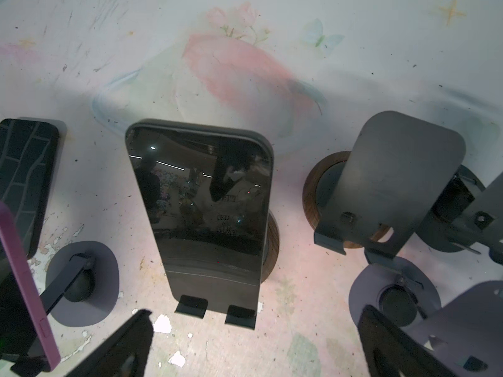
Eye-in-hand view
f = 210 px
For a straight-on approach to the dark phone at x=203, y=209, what lateral and vertical repositioning does the gripper need first?
=> left 2.4 cm, then up 3.0 cm
L/R offset to the wood-footed stand at x=273, y=248 from the tips?
=> right 2.4 cm
I need the approach-axis distance from the fingertips to the dark phone at x=203, y=209.
=> 3.8 cm
gripper pushed 5 cm where it points... still short of the wood-footed stand at x=273, y=248? (yes/no)
=> yes
